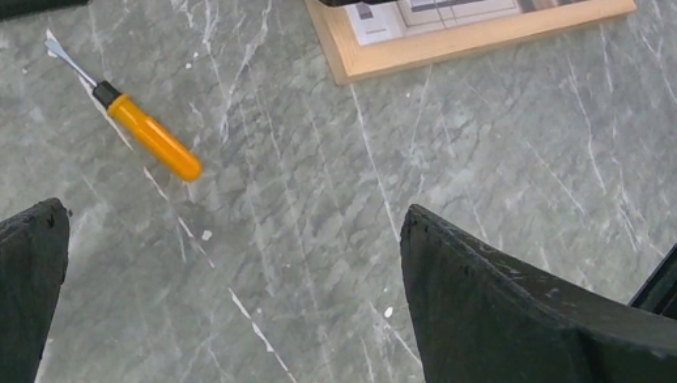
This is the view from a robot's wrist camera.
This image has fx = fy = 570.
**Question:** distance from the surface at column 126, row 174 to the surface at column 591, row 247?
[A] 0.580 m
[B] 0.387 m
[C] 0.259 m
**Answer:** [B] 0.387 m

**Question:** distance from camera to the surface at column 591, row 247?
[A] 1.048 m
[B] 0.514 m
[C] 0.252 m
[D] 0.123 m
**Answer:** [B] 0.514 m

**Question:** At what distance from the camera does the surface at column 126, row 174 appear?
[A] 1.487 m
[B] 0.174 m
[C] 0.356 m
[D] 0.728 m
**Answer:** [C] 0.356 m

